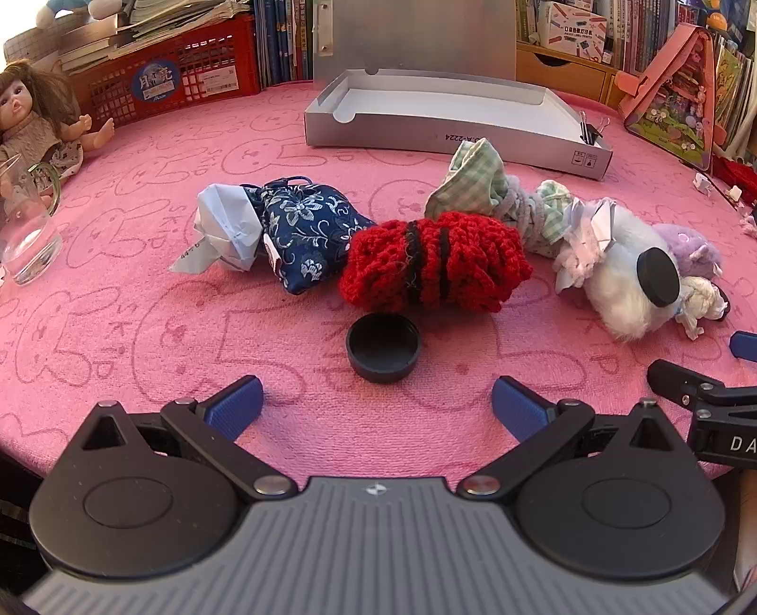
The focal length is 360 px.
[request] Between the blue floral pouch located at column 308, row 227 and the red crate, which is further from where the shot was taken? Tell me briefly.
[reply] The red crate, by depth.
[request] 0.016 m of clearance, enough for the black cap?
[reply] No.
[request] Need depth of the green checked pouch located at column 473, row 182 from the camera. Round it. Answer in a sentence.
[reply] It's about 0.17 m away.
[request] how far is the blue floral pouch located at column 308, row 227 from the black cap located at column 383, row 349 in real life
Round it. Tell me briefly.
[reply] Estimated: 0.07 m.
